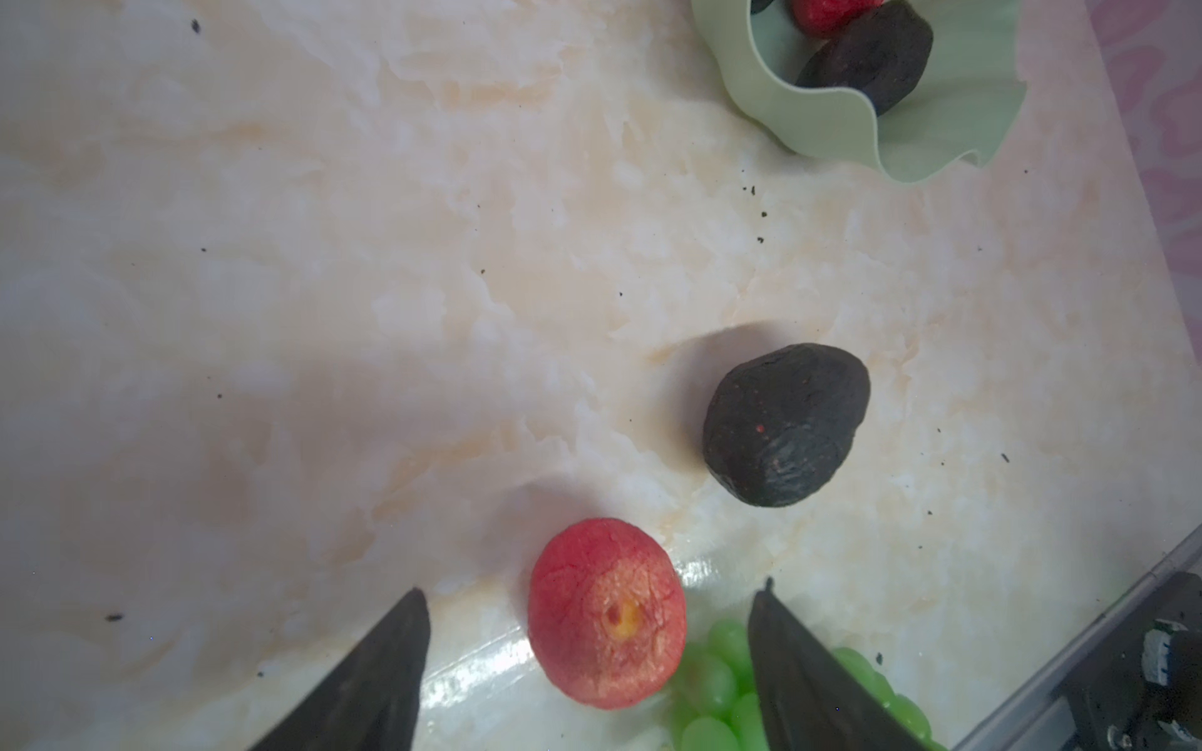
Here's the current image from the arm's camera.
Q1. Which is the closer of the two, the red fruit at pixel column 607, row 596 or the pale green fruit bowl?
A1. red fruit

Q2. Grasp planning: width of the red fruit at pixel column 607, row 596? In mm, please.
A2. 51

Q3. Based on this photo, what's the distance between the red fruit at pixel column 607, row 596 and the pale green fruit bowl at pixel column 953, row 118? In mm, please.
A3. 300

